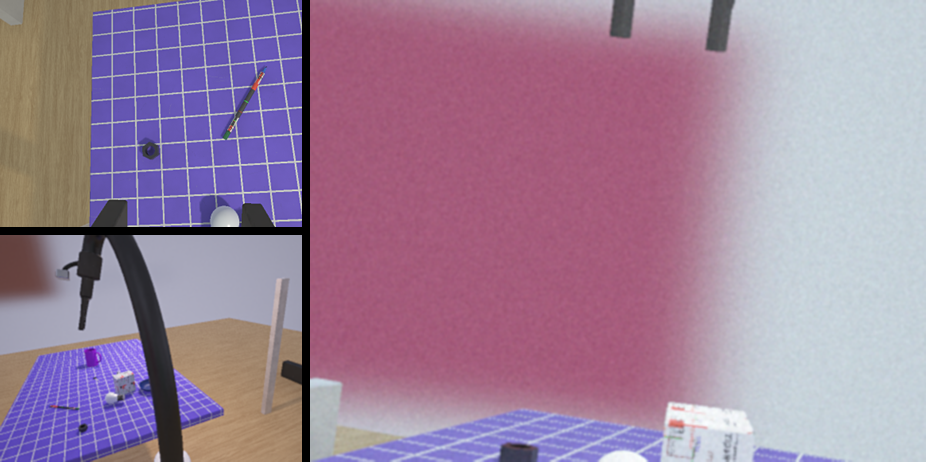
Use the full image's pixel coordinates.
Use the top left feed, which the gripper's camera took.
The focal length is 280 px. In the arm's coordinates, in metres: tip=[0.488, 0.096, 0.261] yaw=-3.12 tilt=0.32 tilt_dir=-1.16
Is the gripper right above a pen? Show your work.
Pen: at (244, 104)
Going straight down, the gripper lands at: (209, 181)
Gap right in the image ≈ 0.058 m
Gap up in the image ≈ 0.124 m
Image right, in the arm's axes = (cos(yaw), sin(yaw)) = (cos(-3.12), sin(-3.12)) = (-1.000, -0.022)
Image up, in the arm's axes = (-sin(yaw), cos(yaw)) = (0.022, -1.000)
Move = gap right * image right + gap up * image up = 0.058 * (-1.000, -0.022) + 0.124 * (0.022, -1.000) = (-0.055, -0.125) m
New position = tip + move = (0.488, 0.096) + (-0.055, -0.125) = (0.433, -0.029) m
Distance to move = sqrt((-0.055)^2 + (-0.125)^2) = 0.137 m
Lined up (within 0.02 m)? 0.137 >= 0.02, so no
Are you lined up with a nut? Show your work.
Nut: at (145, 152)
Going straight down, the gripper lands at: (209, 181)
Gap right in the image ≈ -0.105 m
Gap up in the image ≈ 0.043 m
Image right, in the arm's axes = (cos(yaw), sin(yaw)) = (cos(-3.12), sin(-3.12)) = (-1.000, -0.022)
Image up, in the arm's axes = (-sin(yaw), cos(yaw)) = (0.022, -1.000)
Move = gap right * image right + gap up * image up = -0.105 * (-1.000, -0.022) + 0.043 * (0.022, -1.000) = (0.106, -0.041) m
New position = tip + move = (0.488, 0.096) + (0.106, -0.041) = (0.594, 0.055) m
Distance to move = sqrt(0.106^2 + (-0.041)^2) = 0.114 m
Lined up (within 0.02 m)? 0.114 >= 0.02, so no
